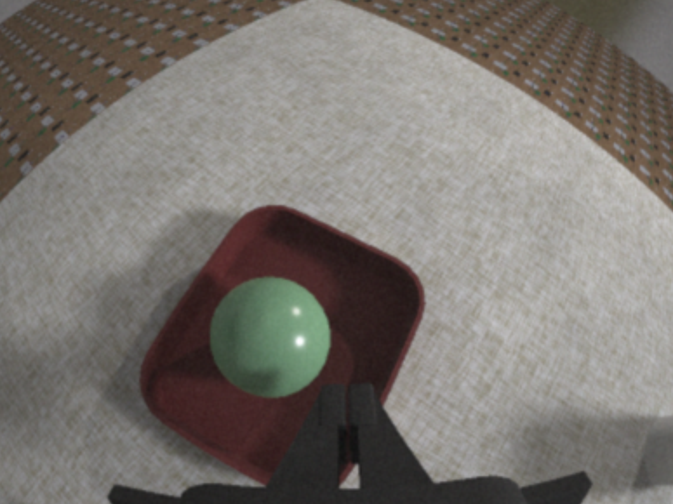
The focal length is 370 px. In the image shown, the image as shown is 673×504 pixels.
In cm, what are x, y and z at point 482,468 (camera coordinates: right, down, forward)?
(7.7, 11.5, 16.1)

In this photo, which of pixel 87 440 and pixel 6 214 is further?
pixel 6 214

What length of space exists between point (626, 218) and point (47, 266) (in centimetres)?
46.2

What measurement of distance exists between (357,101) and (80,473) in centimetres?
31.9

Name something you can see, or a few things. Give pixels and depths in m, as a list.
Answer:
- tray [352,305]: 0.196 m
- ball [270,338]: 0.131 m

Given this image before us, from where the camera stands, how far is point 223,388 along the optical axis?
0.17m

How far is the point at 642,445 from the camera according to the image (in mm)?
165

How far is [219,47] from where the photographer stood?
12.12 inches

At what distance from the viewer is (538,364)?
0.626ft

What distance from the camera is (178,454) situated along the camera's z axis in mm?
152

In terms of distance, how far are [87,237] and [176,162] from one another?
0.263ft

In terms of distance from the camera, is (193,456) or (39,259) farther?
(39,259)

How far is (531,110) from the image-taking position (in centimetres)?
31.0

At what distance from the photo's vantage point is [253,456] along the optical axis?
0.15 meters

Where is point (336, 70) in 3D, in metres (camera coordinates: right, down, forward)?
(-0.001, -0.162, 0.300)

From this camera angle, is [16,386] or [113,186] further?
[113,186]

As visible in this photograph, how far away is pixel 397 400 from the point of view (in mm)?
176

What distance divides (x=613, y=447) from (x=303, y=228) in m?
0.24
